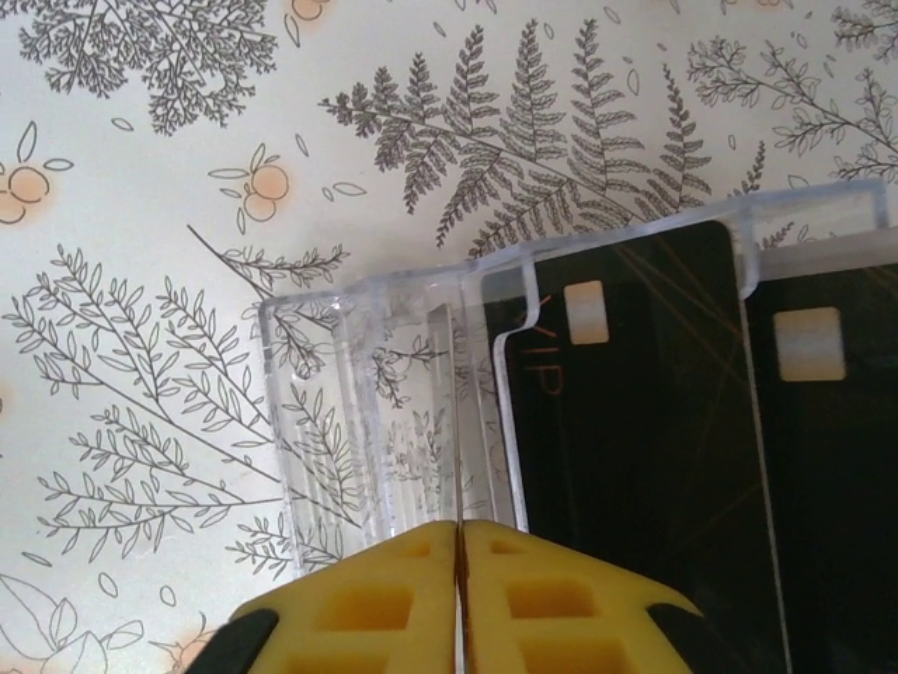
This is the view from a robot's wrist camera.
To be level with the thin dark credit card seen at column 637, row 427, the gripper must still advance 5 mm.
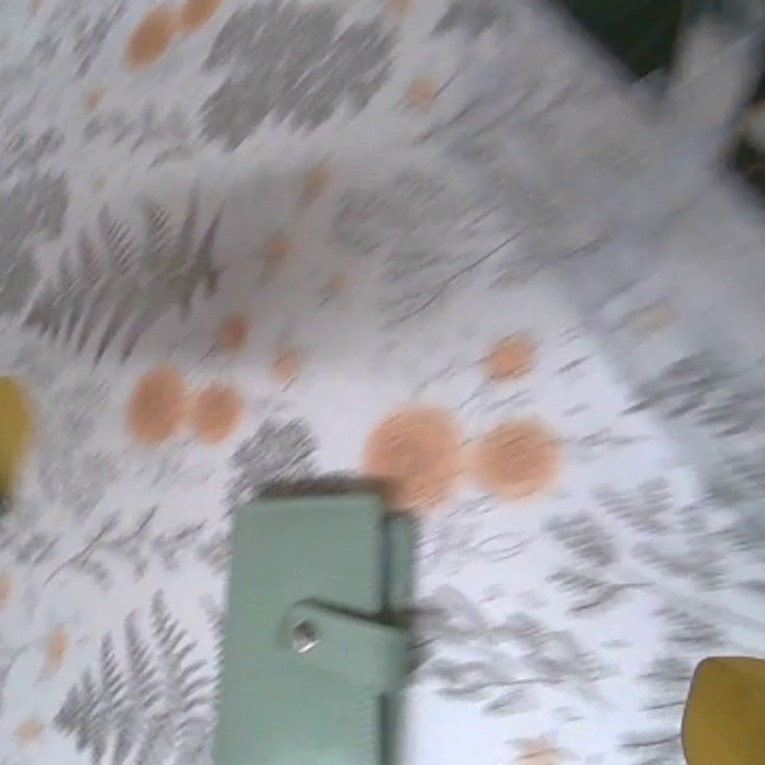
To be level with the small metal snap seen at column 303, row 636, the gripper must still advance 166 mm.
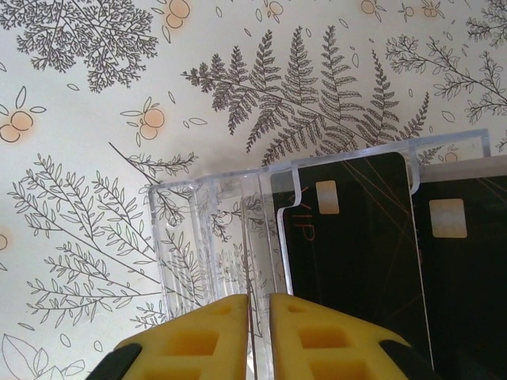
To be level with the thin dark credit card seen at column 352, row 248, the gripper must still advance 6 mm.
